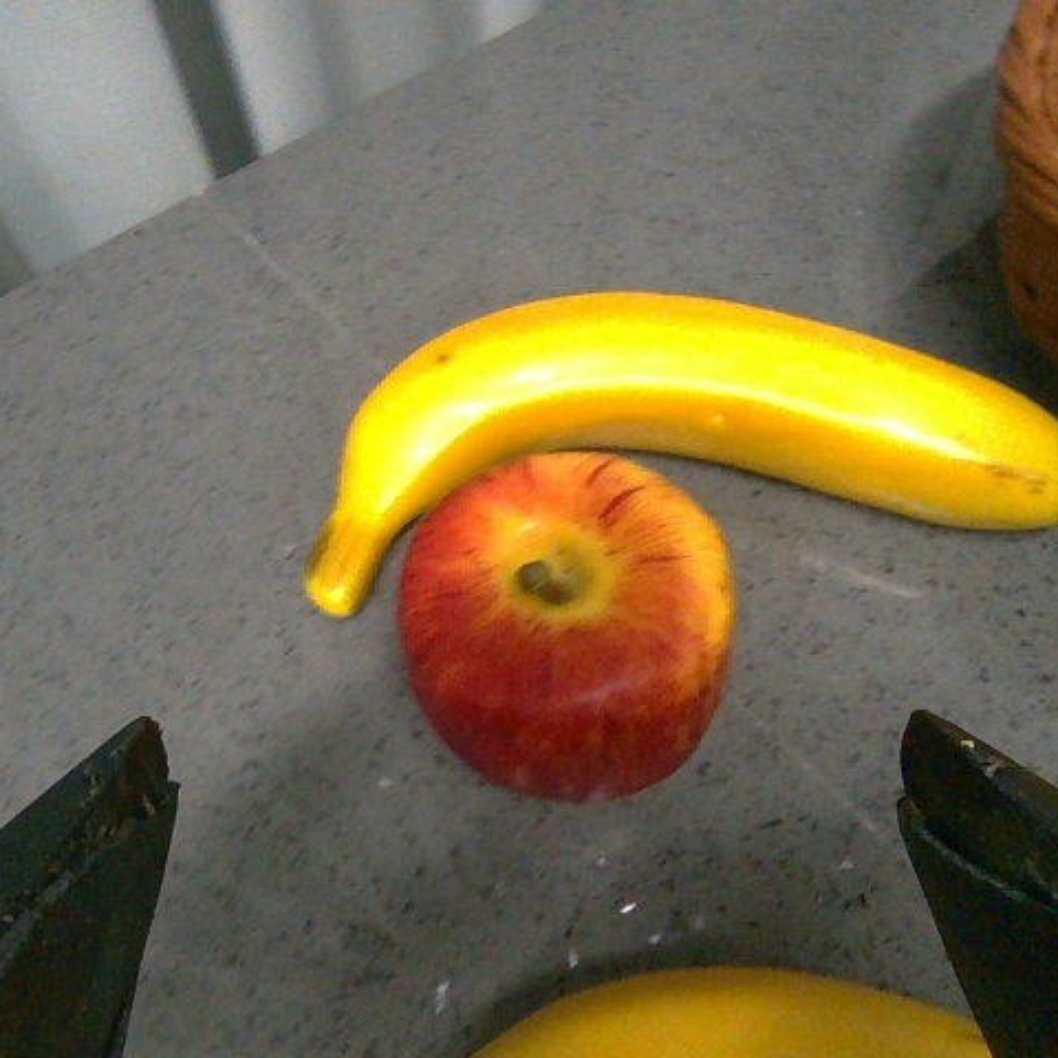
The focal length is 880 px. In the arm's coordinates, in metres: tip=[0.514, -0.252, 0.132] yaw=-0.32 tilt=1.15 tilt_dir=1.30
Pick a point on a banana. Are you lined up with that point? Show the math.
Banana: pixel (821, 406)
Spot straight below the gripper: (521, 932)
Gap right in the image ≈ 0.078 m
Gap up in the image ≈ 0.110 m
Image right, in the arm's axes = (cos(yaw), sin(yaw)) = (cos(-0.32), sin(-0.32)) = (0.949, -0.315)
Image up, in the arm's axes = (-sin(yaw), cos(yaw)) = (0.315, 0.949)
Move = gap right * image right + gap up * image up = 0.078 * (0.949, -0.315) + 0.110 * (0.315, 0.949) = (0.109, 0.080) m
New position = tip + move = (0.514, -0.252) + (0.109, 0.080) = (0.623, -0.172) m
Length of the move = sqrt(0.109^2 + 0.080^2) = 0.135 m
Lined up (within 0.02 m)? 0.135 >= 0.02, so no
